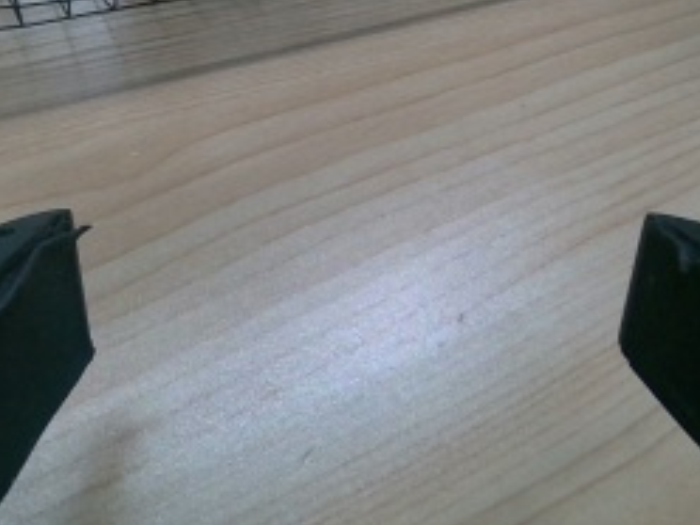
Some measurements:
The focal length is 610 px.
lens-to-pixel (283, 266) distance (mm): 148
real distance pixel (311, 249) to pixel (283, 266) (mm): 9
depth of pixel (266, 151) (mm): 166
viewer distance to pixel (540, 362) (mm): 147
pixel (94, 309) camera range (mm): 132
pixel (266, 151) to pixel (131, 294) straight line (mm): 55
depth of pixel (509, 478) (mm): 131
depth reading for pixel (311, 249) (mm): 152
